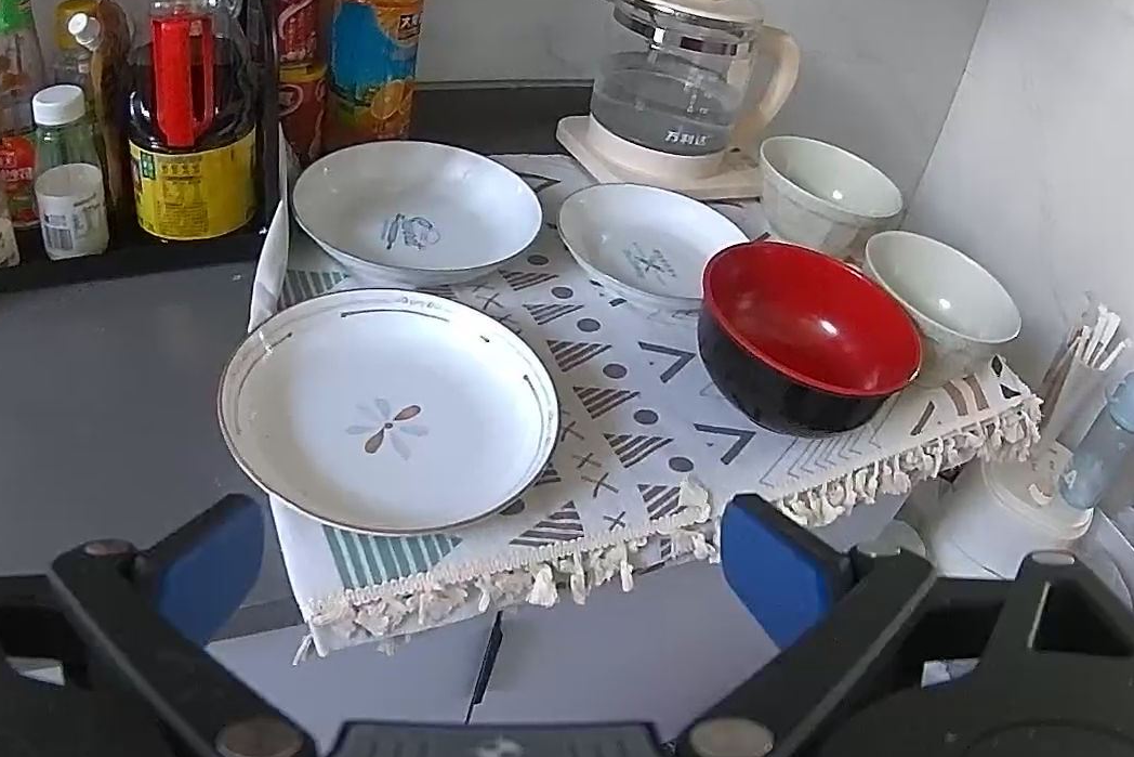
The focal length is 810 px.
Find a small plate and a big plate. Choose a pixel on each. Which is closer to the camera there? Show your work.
Small plate: pixel (650, 239), depth ≈ 70.5 cm
Big plate: pixel (391, 407), depth ≈ 49.9 cm
Comparison: 49.9 < 70.5
Closer: big plate
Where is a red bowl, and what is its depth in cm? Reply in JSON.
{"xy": [809, 348], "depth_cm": 57.5}
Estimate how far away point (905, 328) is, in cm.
53.0
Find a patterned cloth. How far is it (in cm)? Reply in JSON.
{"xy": [612, 369], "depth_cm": 56.6}
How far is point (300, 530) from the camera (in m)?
0.416
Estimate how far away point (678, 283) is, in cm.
66.4
